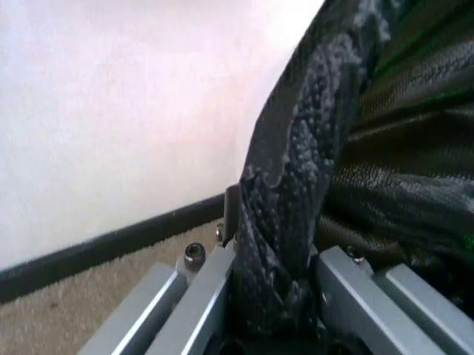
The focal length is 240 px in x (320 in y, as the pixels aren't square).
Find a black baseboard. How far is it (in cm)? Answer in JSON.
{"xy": [20, 280], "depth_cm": 35.4}
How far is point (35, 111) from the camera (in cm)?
26.3
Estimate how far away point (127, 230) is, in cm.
42.8
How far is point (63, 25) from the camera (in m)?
0.239
